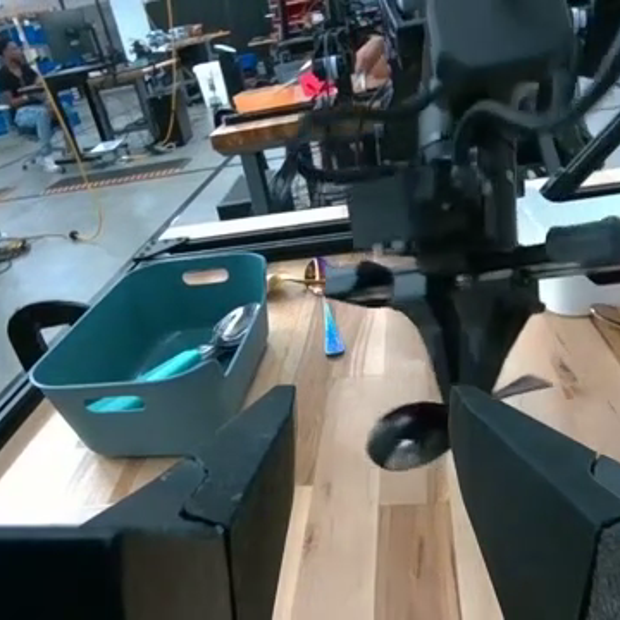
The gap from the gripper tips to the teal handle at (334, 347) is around 40.1 centimetres.
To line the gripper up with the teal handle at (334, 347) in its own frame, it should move 0.6 centimetres to the left and 14.7 centimetres down.
